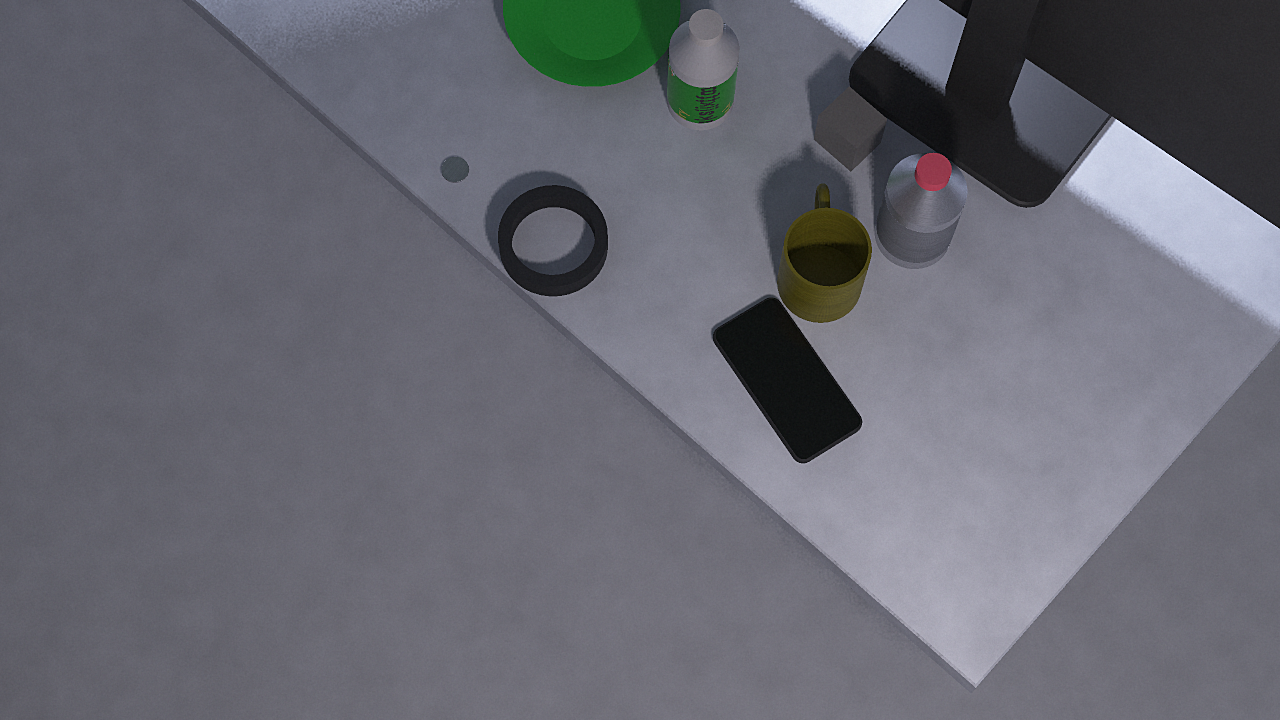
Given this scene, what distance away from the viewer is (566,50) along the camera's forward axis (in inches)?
79.82

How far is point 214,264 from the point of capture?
2.67m

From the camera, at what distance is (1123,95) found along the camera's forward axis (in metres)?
1.87

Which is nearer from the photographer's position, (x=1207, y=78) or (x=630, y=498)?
(x=1207, y=78)

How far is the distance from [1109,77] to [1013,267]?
0.654 ft

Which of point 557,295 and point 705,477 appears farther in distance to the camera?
point 705,477

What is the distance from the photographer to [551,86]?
6.625ft

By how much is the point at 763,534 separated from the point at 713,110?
73.9cm

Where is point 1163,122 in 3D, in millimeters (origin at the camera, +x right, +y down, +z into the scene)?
(450, -204, 1863)

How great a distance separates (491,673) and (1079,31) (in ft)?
3.53

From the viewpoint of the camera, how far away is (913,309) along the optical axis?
1.95 meters

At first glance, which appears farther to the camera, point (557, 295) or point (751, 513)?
point (751, 513)

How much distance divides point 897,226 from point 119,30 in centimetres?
129.2

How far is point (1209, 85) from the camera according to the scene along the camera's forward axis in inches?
69.73

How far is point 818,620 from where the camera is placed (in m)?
2.53

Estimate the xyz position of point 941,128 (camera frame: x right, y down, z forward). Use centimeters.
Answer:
(27.8, -21.3, 199.8)

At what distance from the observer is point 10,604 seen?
252.7 centimetres
